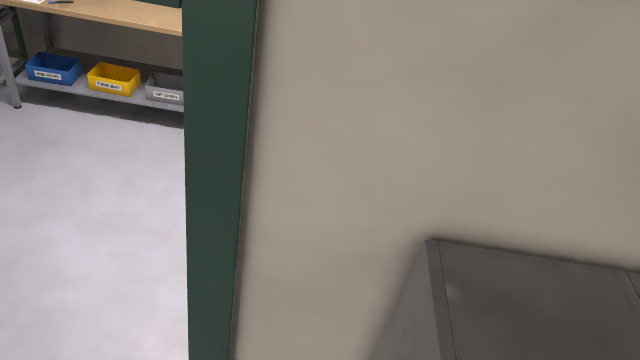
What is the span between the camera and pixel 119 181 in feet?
10.594

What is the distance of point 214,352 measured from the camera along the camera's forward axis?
91.4cm

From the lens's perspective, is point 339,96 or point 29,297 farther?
point 29,297

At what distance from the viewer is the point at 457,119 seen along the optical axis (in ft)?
1.925

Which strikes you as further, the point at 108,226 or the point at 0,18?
the point at 0,18

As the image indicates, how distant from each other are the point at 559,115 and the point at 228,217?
1.428ft

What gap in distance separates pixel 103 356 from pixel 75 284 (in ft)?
1.533

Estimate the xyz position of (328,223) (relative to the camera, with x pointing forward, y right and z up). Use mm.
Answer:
(712, 12, -62)

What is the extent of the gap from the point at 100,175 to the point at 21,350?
49.02 inches

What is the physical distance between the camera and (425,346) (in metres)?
0.622

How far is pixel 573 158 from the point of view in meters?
0.612

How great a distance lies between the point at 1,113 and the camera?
3551 millimetres

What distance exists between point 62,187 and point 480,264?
119.55 inches

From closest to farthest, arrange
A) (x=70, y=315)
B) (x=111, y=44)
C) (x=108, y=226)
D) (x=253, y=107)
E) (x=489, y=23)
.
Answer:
(x=489, y=23), (x=253, y=107), (x=70, y=315), (x=108, y=226), (x=111, y=44)

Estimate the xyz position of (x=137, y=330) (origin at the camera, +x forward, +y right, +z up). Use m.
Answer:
(2.470, -0.904, -0.745)

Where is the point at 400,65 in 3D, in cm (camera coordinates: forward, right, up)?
(54.7, 8.8, 12.6)

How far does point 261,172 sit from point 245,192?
1.75 inches

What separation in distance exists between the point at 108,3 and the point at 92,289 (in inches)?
72.28

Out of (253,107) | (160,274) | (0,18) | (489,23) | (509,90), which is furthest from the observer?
(0,18)

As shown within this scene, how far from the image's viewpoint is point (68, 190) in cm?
309.9

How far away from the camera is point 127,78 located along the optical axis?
3.698 m

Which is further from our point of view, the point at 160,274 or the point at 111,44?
the point at 111,44

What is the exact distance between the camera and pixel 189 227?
2.310ft
